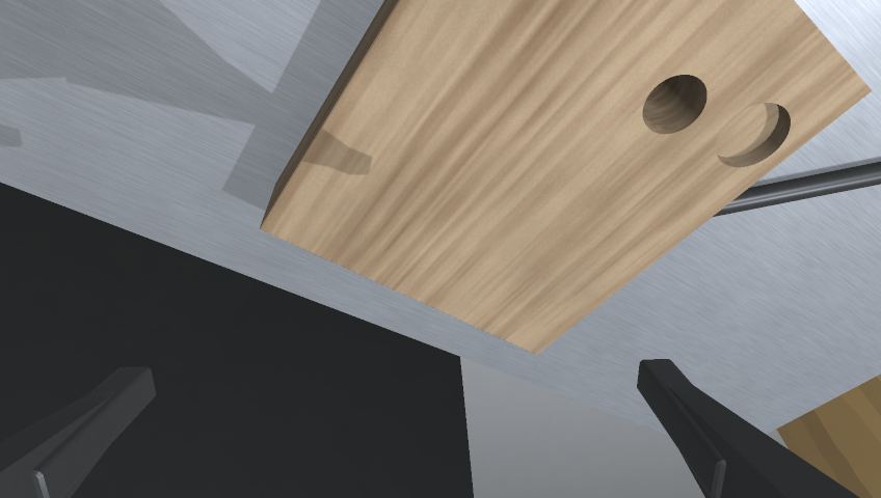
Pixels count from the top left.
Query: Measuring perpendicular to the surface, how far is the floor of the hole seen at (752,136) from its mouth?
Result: 0.8 centimetres.
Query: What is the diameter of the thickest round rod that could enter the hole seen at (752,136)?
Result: 2.7 centimetres.
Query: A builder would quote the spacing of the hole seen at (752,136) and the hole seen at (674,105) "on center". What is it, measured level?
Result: 3.6 centimetres.
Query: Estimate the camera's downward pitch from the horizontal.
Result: 50°.
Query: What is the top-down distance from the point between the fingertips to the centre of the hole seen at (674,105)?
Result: 10.0 centimetres.
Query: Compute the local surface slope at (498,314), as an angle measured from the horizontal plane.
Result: 0°.
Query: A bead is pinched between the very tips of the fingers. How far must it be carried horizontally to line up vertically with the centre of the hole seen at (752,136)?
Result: 13.3 centimetres.
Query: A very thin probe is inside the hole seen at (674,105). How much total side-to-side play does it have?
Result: 2.3 centimetres.
